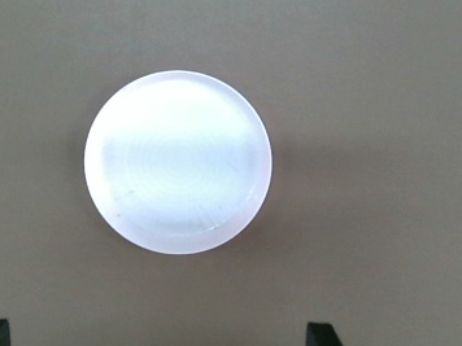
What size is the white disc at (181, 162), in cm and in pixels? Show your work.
Real span ≈ 18.5 cm
Opposite edges: (85, 162), (271, 162)
Apparent span = 271 − 85 = 186 px
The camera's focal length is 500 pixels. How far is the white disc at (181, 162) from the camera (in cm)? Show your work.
Distance from the camera = focal length × real span ÷ apparent span = 500 × 18.5 ÷ 186 = 49.7 cm
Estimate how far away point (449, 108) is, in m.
0.503
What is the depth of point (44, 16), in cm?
49.4
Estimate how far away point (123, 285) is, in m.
0.538
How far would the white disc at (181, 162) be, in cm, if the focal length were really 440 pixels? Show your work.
Distance from the camera = focal length × real span ÷ apparent span = 440 × 18.5 ÷ 186 = 43.8 cm
